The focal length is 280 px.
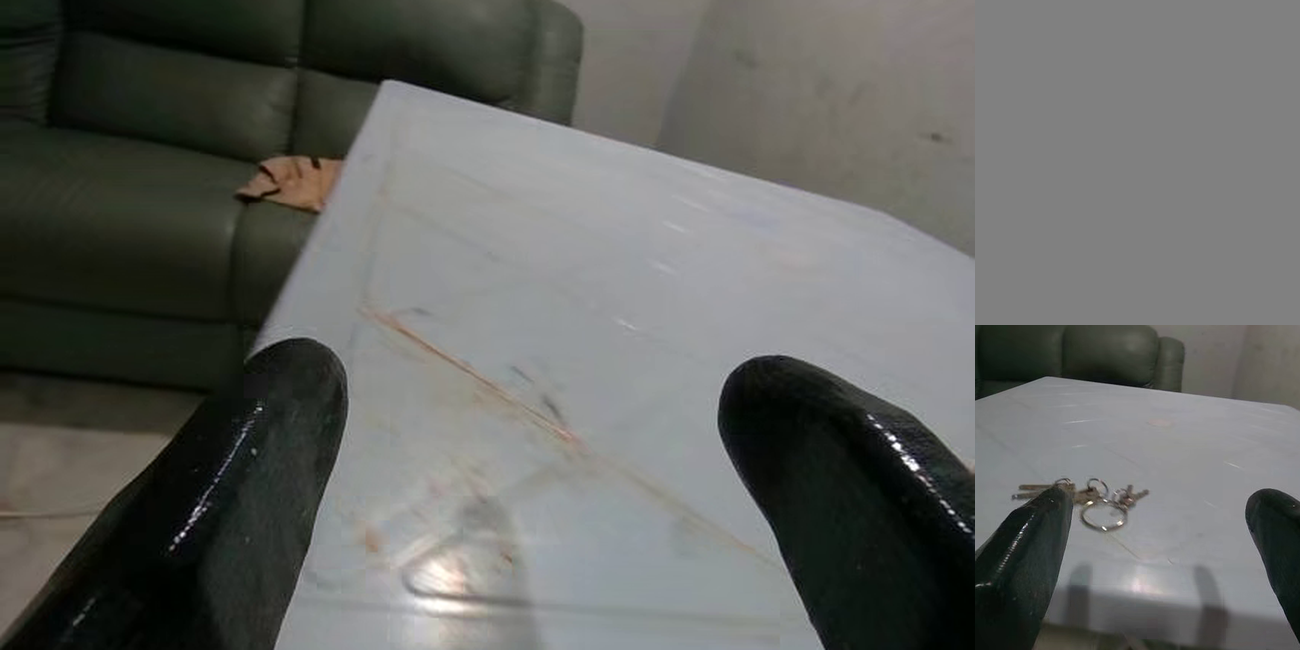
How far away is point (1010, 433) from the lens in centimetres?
39.7

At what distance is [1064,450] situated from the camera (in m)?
0.362

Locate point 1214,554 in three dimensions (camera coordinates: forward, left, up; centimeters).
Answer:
(21.1, -5.9, -5.1)

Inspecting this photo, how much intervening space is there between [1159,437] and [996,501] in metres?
0.275

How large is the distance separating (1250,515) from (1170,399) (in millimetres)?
684

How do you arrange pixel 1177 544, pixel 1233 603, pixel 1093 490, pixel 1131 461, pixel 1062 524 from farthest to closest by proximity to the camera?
1. pixel 1131 461
2. pixel 1093 490
3. pixel 1177 544
4. pixel 1233 603
5. pixel 1062 524

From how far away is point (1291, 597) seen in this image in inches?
3.04

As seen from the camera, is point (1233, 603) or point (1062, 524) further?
point (1233, 603)

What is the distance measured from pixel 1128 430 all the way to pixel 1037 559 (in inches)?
16.06

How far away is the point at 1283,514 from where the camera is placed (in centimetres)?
8.1

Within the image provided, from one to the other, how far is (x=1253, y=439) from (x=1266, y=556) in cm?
44.1

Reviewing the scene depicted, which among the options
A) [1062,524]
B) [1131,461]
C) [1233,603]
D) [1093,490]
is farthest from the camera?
[1131,461]

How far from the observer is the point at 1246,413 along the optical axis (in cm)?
69.1

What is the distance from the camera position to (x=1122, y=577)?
185mm

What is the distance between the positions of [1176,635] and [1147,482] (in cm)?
15.6

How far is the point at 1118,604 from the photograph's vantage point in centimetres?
18.3

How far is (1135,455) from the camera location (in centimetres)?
37.0

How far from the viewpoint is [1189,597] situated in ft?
0.583

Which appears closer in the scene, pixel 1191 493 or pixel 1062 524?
pixel 1062 524

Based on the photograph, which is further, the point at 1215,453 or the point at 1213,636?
the point at 1215,453

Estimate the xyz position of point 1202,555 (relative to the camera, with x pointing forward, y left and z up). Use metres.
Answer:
(0.210, -0.049, -0.051)

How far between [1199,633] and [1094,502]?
0.448 feet

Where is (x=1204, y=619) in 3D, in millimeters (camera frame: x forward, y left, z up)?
(180, -43, -86)
